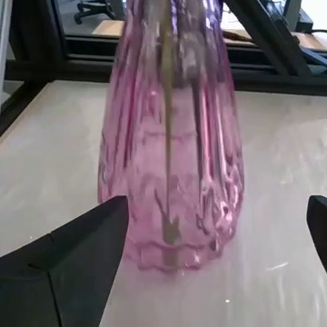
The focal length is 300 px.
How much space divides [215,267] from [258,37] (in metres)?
0.198

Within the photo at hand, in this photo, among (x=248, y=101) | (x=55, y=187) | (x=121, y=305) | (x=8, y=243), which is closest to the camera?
(x=121, y=305)

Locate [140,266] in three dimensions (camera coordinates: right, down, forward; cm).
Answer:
(-1.0, 4.5, 13.2)

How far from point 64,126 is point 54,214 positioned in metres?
0.076

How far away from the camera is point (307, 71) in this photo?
0.807 feet

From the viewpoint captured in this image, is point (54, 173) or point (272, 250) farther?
point (54, 173)

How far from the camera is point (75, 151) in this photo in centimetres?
18.9

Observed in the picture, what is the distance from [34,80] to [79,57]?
1.63 inches

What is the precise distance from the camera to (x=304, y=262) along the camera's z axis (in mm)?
130

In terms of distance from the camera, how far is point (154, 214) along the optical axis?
5.24 inches

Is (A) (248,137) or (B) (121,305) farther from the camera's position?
(A) (248,137)

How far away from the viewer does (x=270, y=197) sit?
158 mm

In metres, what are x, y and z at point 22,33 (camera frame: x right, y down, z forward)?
(-0.106, -0.099, 0.234)

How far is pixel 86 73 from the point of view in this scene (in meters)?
0.254

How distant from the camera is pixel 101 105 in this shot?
0.227 m

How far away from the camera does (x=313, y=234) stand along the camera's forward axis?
9.9 cm

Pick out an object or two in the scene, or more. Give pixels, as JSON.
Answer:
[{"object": "pink vase", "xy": [170, 136]}]
